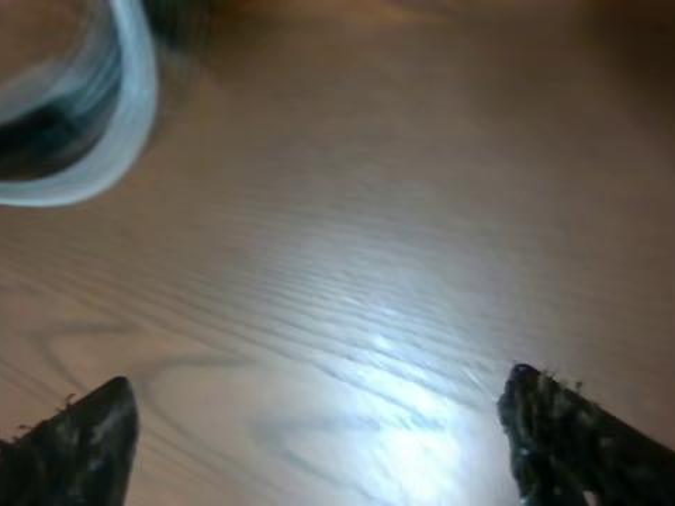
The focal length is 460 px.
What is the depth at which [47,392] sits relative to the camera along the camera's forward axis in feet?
1.109

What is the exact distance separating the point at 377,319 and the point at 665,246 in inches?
4.72

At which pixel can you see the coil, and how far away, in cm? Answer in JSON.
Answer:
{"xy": [47, 134], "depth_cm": 27.7}

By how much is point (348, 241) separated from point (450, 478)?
130mm

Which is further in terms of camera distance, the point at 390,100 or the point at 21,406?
the point at 21,406

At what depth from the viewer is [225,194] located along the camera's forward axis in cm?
24.1

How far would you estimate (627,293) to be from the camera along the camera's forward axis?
0.613 ft

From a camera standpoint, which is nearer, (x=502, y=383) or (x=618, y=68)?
(x=618, y=68)

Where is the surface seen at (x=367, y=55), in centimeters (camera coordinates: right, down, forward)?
(1.3, -8.6, 20.0)

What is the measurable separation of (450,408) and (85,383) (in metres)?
0.257

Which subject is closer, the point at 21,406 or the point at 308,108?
the point at 308,108

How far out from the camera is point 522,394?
88 millimetres

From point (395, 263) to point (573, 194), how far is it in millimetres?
78

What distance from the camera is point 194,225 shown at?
0.830 feet

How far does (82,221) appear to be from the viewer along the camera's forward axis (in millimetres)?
283

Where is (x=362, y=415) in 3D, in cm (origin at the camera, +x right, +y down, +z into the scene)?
(1.3, 8.6, 24.2)

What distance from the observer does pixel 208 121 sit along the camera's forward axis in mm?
234

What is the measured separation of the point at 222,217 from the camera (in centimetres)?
24.5
